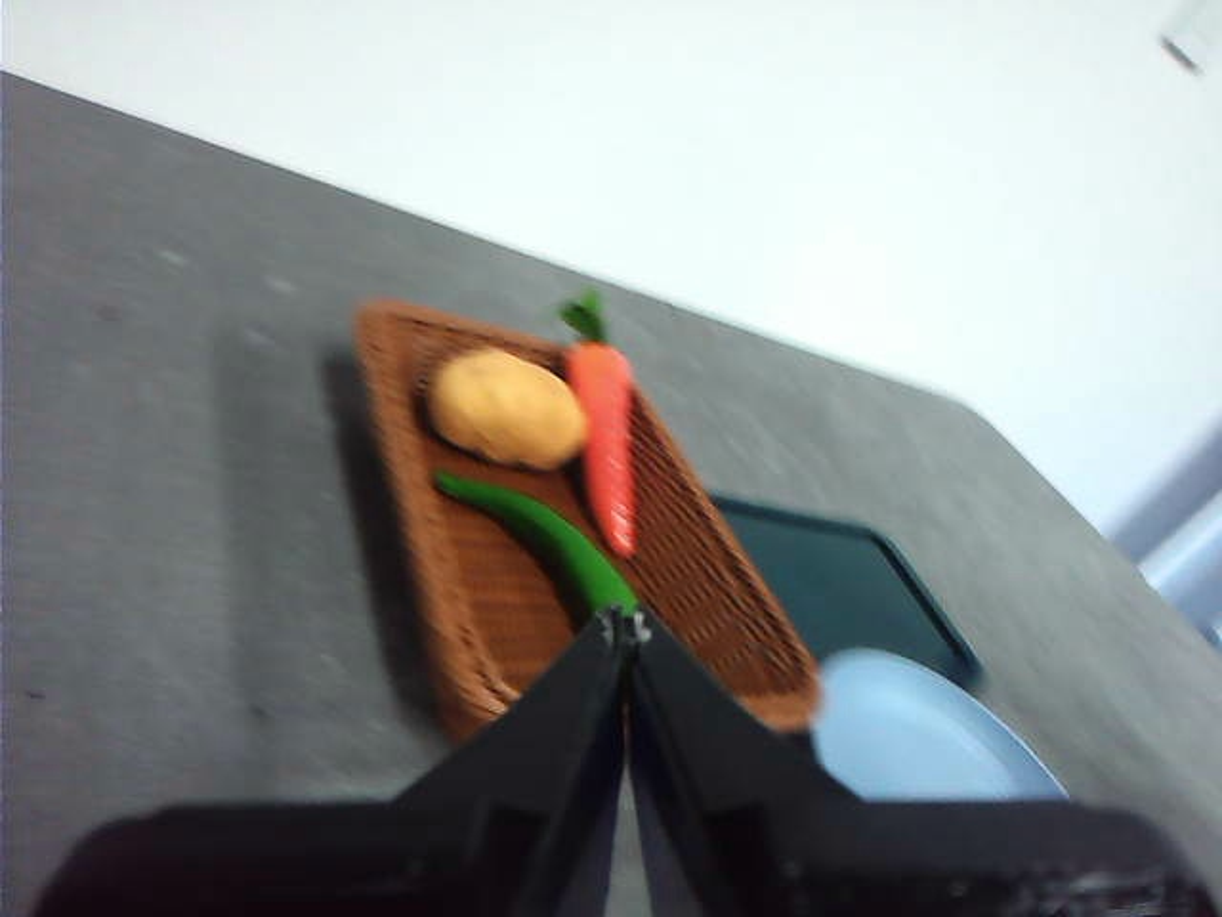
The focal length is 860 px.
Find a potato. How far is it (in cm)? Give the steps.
Position in the image: (508, 407)
Endpoints: (429, 377), (584, 443)
Size in pixels = sqrt((584 - 429)^2 + (443 - 377)^2) = 168 px
True size: about 9.5 cm
Distance = focal length * true size / size in pixels = 860 * 9.5 / 168 = 48.6 cm
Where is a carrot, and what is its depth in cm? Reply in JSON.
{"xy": [606, 438], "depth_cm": 51.5}
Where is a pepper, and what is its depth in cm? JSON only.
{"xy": [545, 541], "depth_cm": 44.8}
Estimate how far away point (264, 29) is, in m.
0.637
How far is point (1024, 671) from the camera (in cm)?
68.3
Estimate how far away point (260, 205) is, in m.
0.635
